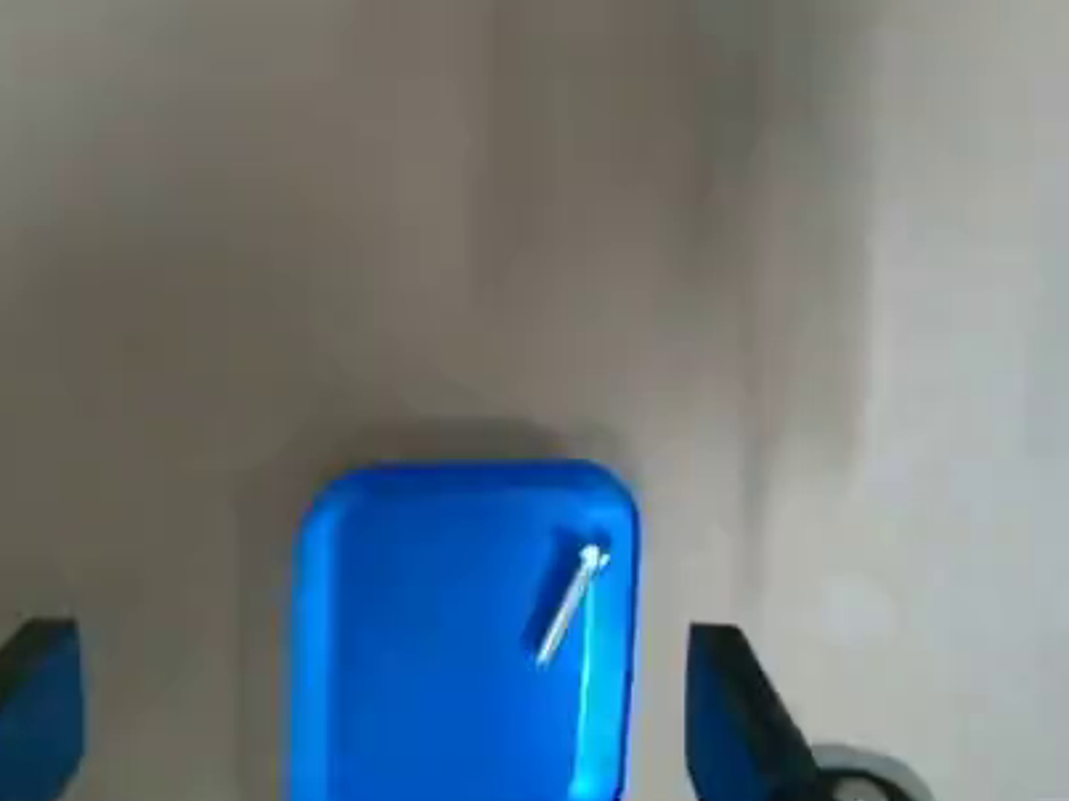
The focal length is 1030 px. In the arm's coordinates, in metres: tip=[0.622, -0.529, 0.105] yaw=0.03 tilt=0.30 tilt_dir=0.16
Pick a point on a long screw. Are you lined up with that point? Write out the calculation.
Long screw: pixel (571, 603)
Going straight down, the gripper lands at: (295, 476)
Error right in the image ≈ 0.067 m
Error up in the image ≈ -0.034 m
Image right, in the arm's axes = (cos(yaw), sin(yaw)) = (cos(0.03), sin(0.03)) = (1.000, 0.030)
Image up, in the arm's axes = (-sin(yaw), cos(yaw)) = (-0.030, 1.000)
Move = error right × image right + error up × image up = 0.067 × (1.000, 0.030) + (-0.034) × (-0.030, 1.000) = (0.068, -0.032) m
Goal = tip + move = (0.622, -0.529) + (0.068, -0.032) = (0.690, -0.561) m
Distance to move = √(0.068² + (-0.032)²) = 0.075 m
Lined up (within 0.02 m)? 0.075 ≥ 0.02, so no
